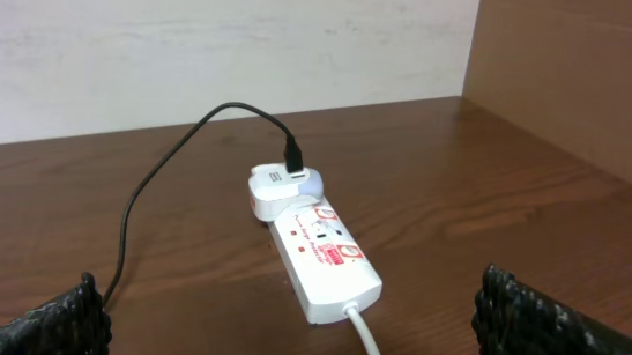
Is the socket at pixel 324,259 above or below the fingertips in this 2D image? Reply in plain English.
In the 2D image, the socket at pixel 324,259 is above the fingertips.
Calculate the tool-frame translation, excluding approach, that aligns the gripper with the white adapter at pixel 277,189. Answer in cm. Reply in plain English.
In gripper coordinates, pointing the fingers straight at the white adapter at pixel 277,189 calls for a shift of 0.6cm to the left and 7.9cm down.
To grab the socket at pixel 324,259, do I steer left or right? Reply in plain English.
Horizontally, the socket at pixel 324,259 is offset from the gripper to the right.
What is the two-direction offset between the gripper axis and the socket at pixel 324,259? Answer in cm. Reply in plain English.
The sideways and vertical offset from the gripper's axis to the socket at pixel 324,259 is 3.2cm to the right and 11.5cm down.
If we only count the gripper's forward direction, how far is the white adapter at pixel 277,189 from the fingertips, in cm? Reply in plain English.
In the gripper's forward direction, the gap from the tips to the white adapter at pixel 277,189 measures 23.5cm.
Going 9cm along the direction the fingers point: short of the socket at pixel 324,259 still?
Yep
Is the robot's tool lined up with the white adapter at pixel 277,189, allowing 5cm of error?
Nope
